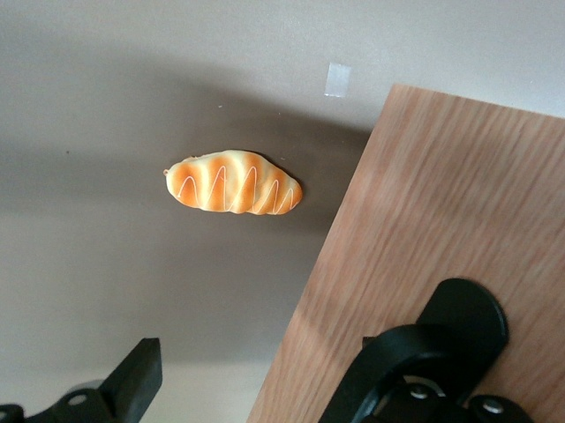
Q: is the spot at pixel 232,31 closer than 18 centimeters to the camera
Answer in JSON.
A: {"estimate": false}
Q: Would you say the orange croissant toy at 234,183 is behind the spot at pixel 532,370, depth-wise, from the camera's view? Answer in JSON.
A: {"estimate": true}
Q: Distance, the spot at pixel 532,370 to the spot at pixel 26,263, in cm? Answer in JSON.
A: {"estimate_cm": 39}
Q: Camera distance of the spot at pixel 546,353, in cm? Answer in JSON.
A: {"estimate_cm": 10}
